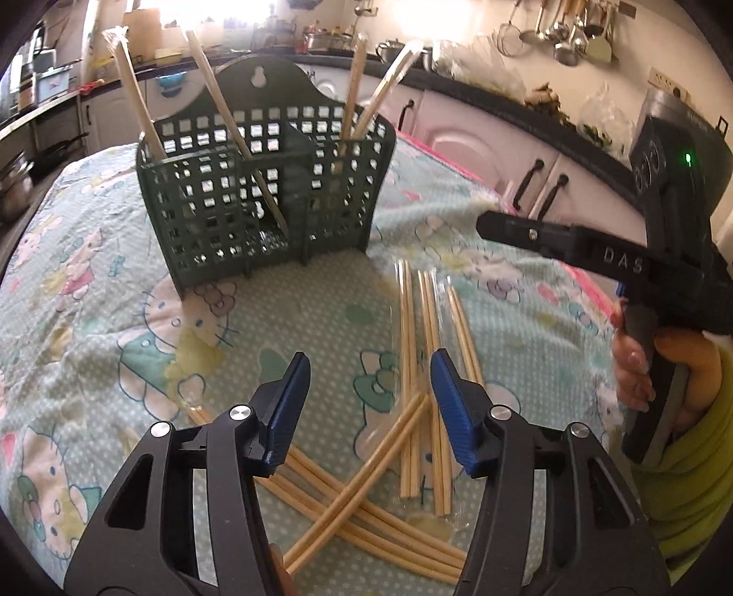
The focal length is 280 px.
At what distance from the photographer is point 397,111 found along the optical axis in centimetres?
68.0

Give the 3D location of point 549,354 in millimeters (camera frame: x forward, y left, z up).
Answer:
(210, -165, -55)

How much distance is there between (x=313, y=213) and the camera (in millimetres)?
208

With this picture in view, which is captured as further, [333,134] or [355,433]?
[333,134]

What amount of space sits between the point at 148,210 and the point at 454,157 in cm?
63.0

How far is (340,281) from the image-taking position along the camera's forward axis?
0.749 feet

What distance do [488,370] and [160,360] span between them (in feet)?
0.761

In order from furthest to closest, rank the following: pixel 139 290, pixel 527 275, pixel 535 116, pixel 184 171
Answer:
1. pixel 535 116
2. pixel 527 275
3. pixel 139 290
4. pixel 184 171

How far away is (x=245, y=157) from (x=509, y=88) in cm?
70.3

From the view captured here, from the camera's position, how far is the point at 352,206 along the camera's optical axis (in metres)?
0.222

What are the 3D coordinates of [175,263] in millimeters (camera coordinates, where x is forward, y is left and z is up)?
(169, 137, 21)

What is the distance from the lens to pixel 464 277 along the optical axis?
263mm

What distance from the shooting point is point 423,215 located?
313 millimetres

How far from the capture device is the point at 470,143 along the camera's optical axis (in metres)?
0.535

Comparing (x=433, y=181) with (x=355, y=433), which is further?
(x=433, y=181)

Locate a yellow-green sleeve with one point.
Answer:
[692,468]

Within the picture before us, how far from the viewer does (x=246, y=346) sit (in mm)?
170

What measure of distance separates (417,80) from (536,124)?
13.80 inches
